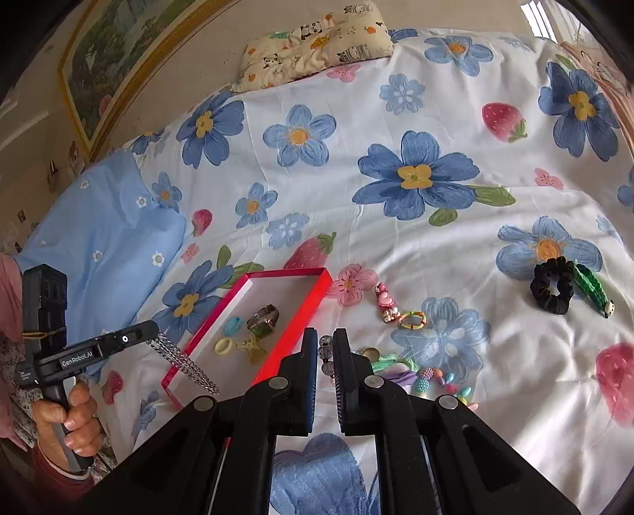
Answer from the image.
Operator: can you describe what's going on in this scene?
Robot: a robot gripper's black jaws reach over a bed covered in a white sheet with flowers and strawberries. bracelets, hair ties and other small accessories are spread on the bed, some of them in a shallow box. on the left, a hand holds another black gripper device with a silver chain-like band hanging from it.
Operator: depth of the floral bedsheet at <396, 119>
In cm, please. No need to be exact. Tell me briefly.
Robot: Somewhere near 47 cm.
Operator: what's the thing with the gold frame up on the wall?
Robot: a framed picture
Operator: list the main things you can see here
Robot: bed, pillows, shallow box, bracelets, hair ties, black grippers, a hand, framed picture
